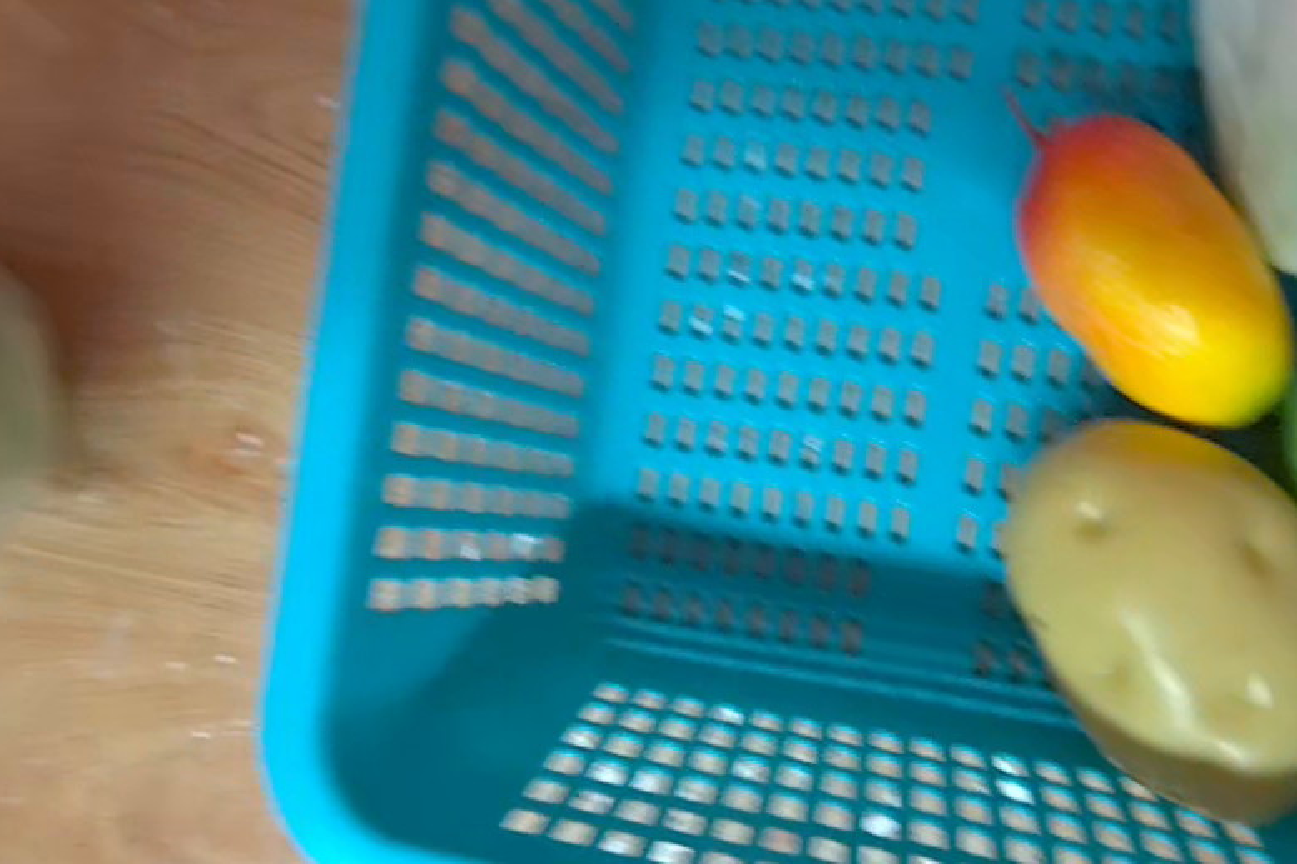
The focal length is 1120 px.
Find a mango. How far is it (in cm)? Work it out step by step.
Pixel: (1159, 292)
Edge pixels: (1040, 135), (1263, 413)
Size in pixels = sqrt((1263 - 1040)^2 + (413 - 135)^2) = 356 px
Real size ≈ 8.3 cm
Distance = focal length * real size / size in pixels = 1120 * 8.3 / 356 = 26.1 cm
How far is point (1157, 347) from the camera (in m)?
0.263
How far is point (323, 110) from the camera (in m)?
0.344
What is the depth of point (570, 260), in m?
0.299
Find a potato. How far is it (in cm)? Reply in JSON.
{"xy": [1171, 583], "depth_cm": 25.1}
